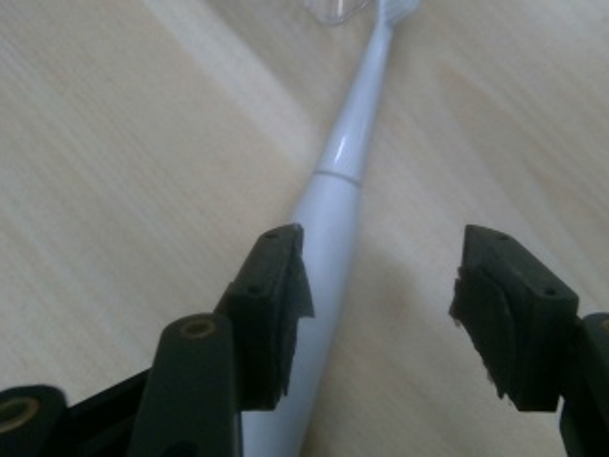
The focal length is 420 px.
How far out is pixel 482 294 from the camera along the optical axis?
84 millimetres

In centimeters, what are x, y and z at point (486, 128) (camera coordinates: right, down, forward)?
(6.8, -3.8, 14.9)

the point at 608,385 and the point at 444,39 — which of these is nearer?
the point at 608,385

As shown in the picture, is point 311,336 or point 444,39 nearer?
point 311,336

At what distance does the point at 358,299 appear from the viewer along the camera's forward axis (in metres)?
0.142

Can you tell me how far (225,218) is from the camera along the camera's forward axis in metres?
0.147

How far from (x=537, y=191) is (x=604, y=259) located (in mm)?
35

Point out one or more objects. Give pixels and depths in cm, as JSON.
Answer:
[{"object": "toothbrush", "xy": [337, 179], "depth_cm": 14.0}]

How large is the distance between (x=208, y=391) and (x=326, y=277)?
6.5 cm

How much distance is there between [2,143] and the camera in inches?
6.00

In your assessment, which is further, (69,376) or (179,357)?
(69,376)

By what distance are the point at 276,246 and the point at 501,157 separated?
103 mm

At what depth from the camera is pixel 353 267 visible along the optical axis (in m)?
0.144

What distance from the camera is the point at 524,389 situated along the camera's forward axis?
0.070 metres

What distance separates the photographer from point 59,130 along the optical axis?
153mm

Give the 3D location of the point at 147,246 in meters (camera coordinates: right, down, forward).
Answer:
(-0.053, 0.006, 0.146)

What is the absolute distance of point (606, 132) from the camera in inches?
5.83
